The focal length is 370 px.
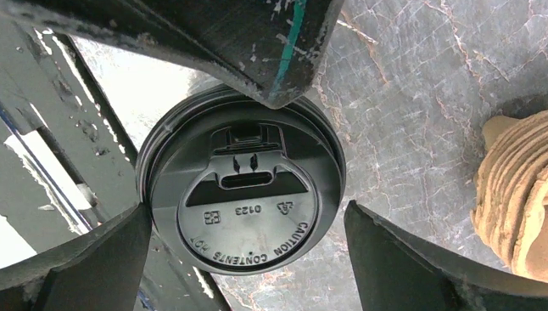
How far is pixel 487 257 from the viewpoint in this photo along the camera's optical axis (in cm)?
34.3

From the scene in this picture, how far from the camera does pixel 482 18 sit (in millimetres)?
231

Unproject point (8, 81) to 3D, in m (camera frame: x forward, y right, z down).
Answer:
(0.218, -0.165, -0.046)

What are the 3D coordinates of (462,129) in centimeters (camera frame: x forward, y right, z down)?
(27.0, 13.4, -1.8)

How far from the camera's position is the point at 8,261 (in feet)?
0.944

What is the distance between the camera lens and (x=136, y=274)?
127 millimetres

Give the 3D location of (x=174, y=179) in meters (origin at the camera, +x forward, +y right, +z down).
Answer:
(0.135, -0.038, 0.009)

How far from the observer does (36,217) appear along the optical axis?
267mm

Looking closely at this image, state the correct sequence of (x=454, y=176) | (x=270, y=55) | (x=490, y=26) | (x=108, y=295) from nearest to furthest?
(x=270, y=55) < (x=108, y=295) < (x=490, y=26) < (x=454, y=176)

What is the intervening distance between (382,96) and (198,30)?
0.202 meters

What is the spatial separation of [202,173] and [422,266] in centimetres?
8.1

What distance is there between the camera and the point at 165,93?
0.234 meters

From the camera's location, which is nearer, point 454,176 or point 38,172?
point 38,172

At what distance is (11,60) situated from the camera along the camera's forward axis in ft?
0.697

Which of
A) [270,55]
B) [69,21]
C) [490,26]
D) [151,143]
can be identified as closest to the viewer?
[69,21]

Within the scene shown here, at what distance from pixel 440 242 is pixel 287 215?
230 millimetres

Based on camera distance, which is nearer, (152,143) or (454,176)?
(152,143)

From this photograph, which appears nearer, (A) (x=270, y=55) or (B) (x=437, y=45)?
(A) (x=270, y=55)

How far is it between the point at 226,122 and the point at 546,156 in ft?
0.561

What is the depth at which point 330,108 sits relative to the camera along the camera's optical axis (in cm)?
25.1

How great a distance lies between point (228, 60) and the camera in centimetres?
7.7

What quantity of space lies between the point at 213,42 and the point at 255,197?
3.28 inches
